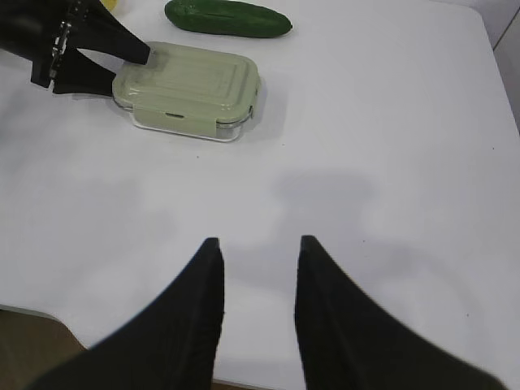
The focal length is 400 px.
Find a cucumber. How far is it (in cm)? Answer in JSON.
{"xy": [228, 18], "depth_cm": 53.8}
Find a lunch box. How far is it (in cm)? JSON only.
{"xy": [191, 90], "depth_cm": 41.7}
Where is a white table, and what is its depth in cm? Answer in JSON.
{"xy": [382, 146], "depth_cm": 46.0}
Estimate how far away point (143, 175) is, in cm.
41.5
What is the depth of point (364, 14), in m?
0.617
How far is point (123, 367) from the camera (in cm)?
6.1
